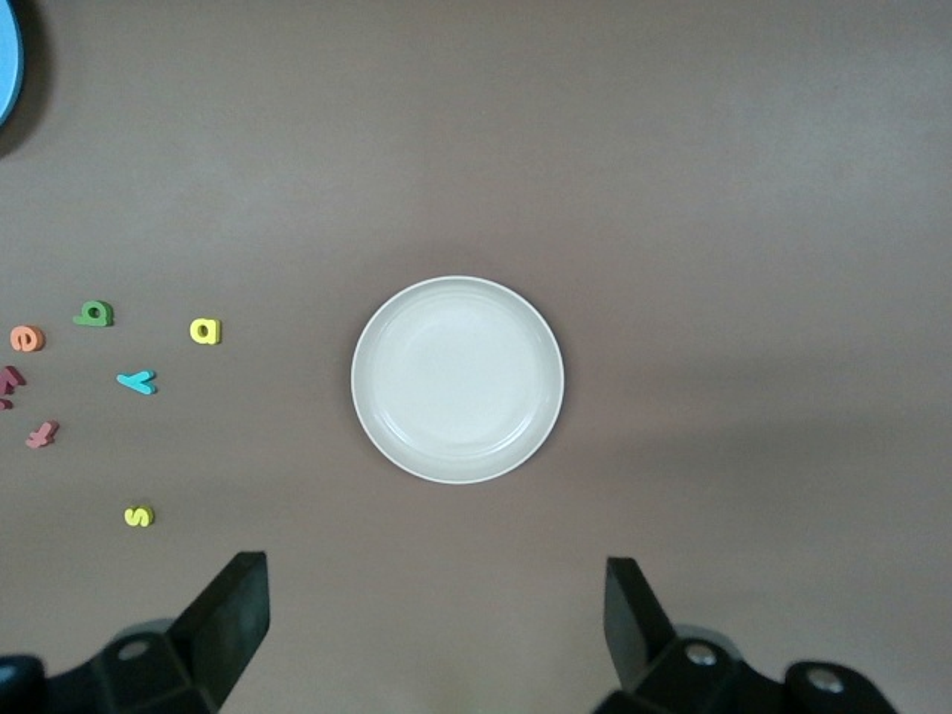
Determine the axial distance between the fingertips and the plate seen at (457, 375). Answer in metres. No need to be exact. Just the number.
0.40
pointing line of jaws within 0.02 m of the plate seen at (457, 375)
yes
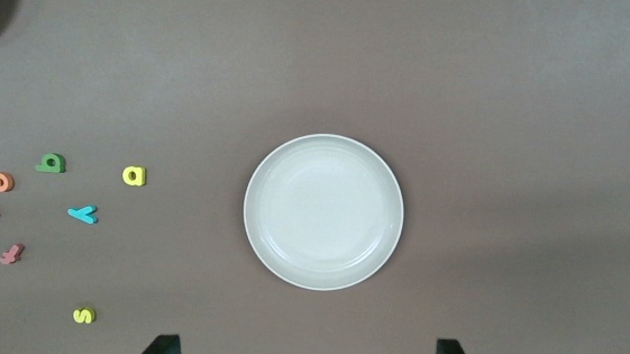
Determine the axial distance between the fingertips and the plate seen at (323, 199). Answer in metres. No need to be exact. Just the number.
0.40
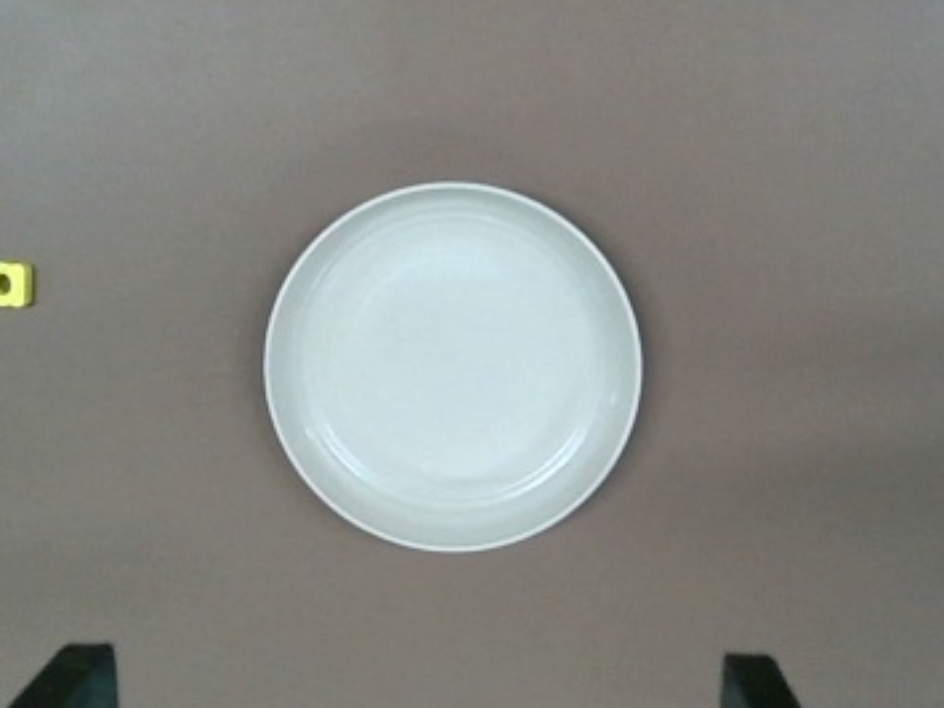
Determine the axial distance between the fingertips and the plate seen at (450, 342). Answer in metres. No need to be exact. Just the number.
0.40
